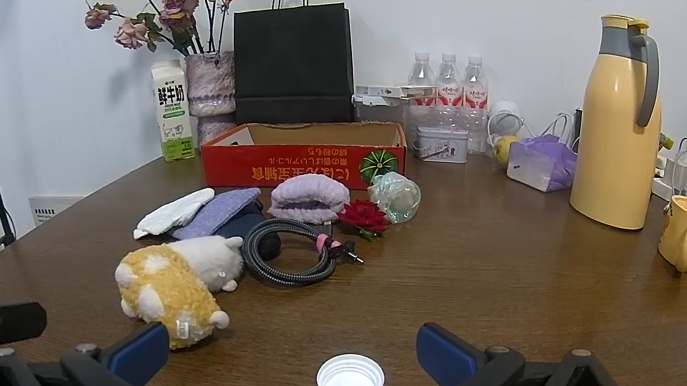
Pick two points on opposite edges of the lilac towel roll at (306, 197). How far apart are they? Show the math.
Real span ≈ 9.5 cm
Endpoints: (271, 191), (347, 204)
Apparent span = √((347 − 271)² + (204 − 191)²) = 77 px
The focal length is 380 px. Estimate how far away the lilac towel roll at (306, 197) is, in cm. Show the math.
Depth = focal length × real span / apparent span = 380 × 9.5 / 77 = 46.9 cm
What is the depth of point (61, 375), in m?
0.074
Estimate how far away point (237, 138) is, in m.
0.743
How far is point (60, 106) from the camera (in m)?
1.045
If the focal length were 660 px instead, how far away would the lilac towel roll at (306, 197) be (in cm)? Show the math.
Depth = focal length × real span / apparent span = 660 × 9.5 / 77 = 81.4 cm
